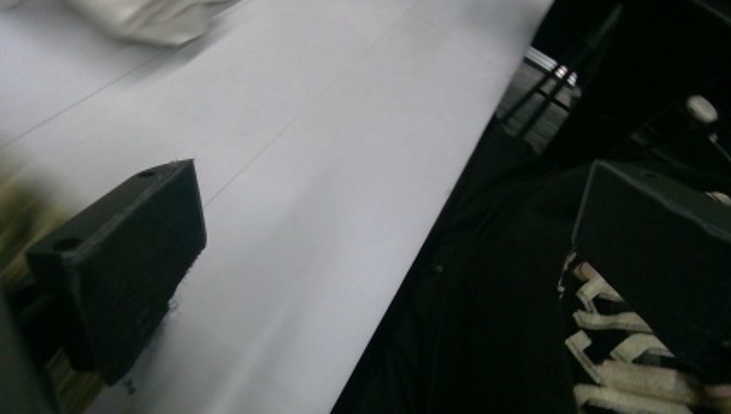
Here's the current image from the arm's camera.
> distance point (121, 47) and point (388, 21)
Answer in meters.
0.201 meters or so.
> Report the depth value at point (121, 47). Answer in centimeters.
Close to 22.5 centimeters.
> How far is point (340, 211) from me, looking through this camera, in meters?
Looks like 0.213 meters.
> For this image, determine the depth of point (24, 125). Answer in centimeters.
Somewhere near 18.5 centimeters.
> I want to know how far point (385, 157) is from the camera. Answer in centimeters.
Roughly 24.3 centimeters from the viewpoint.
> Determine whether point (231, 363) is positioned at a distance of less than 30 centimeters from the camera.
Yes.
